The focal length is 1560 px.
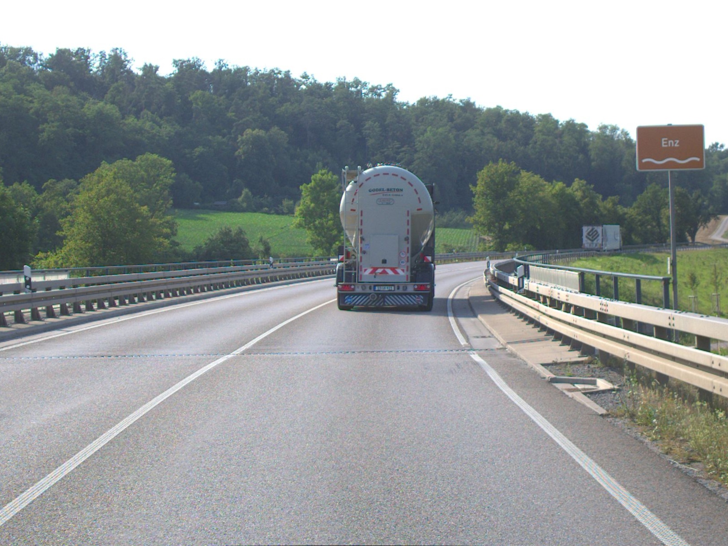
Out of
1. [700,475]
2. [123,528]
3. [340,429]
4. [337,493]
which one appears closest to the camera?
[123,528]

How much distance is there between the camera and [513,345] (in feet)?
84.1

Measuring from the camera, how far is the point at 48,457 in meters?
11.3

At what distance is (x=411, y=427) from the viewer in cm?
1318

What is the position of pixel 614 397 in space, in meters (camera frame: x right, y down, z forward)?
(2.59, 1.27, 16.10)

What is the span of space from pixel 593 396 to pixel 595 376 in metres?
2.47

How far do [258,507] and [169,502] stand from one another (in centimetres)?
56

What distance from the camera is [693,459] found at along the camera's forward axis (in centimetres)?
1148

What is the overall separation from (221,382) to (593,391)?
164 inches

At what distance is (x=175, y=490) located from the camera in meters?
9.79

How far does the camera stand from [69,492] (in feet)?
31.6

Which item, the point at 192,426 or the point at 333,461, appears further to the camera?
the point at 192,426

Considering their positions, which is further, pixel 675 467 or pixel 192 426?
pixel 192 426

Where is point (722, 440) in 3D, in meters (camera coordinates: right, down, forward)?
(2.62, 1.21, 11.41)

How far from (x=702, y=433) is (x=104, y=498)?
5198 mm

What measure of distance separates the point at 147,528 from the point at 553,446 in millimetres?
4422

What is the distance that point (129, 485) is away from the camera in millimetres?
9891

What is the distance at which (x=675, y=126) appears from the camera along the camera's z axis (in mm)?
20807

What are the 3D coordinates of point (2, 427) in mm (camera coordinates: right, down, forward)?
(-3059, 1291, 13135)

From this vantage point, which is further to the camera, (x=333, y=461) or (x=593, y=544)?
(x=333, y=461)

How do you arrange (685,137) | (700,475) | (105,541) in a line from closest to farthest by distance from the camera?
(105,541), (700,475), (685,137)

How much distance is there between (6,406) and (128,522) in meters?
6.24

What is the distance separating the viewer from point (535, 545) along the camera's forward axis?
809cm
